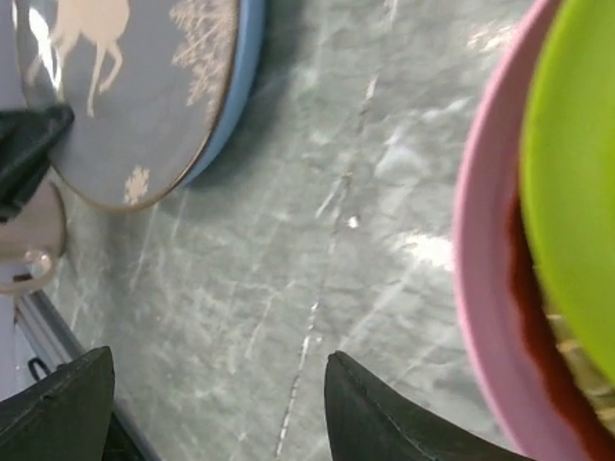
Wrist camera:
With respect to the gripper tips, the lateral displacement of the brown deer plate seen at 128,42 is 6.0 cm to the left.
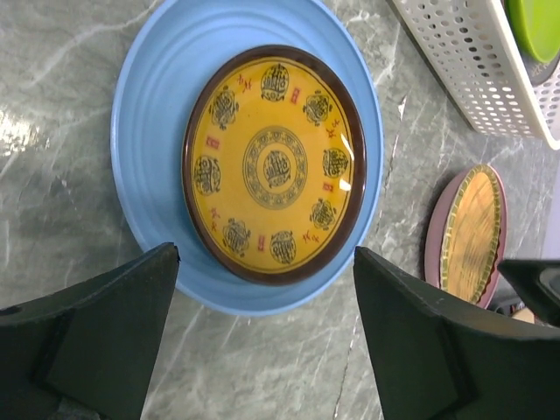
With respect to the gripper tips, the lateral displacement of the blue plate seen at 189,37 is 4.0 cm to the left.
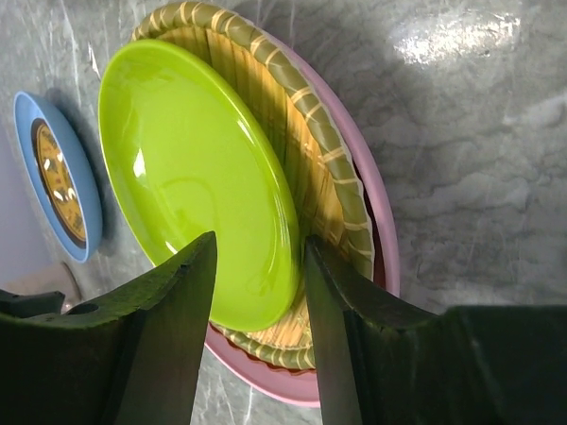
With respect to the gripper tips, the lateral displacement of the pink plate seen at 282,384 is 1.1 cm to the right.
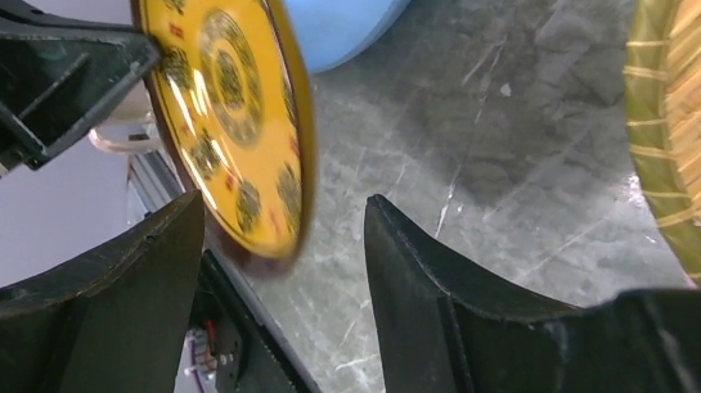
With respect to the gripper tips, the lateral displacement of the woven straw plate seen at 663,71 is 10.4 cm to the right.
